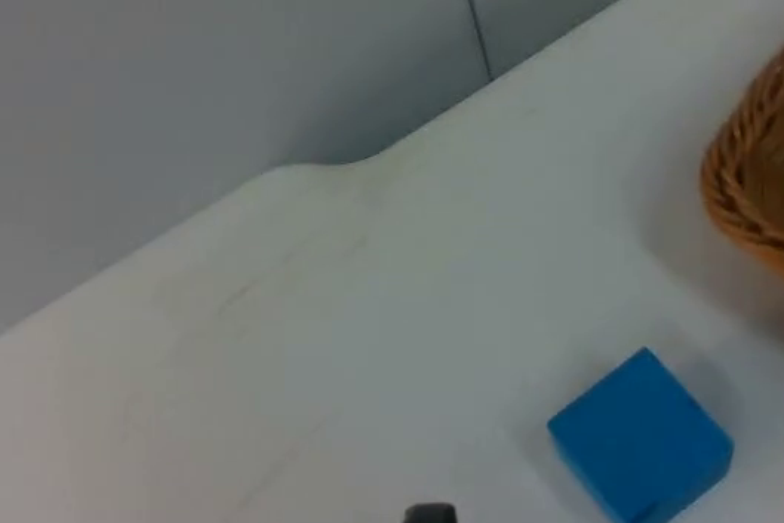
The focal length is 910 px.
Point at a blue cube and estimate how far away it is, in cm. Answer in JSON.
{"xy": [640, 448], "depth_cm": 32.1}
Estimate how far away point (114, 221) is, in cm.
45.6
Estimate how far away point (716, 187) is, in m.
0.361
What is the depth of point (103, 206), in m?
0.443
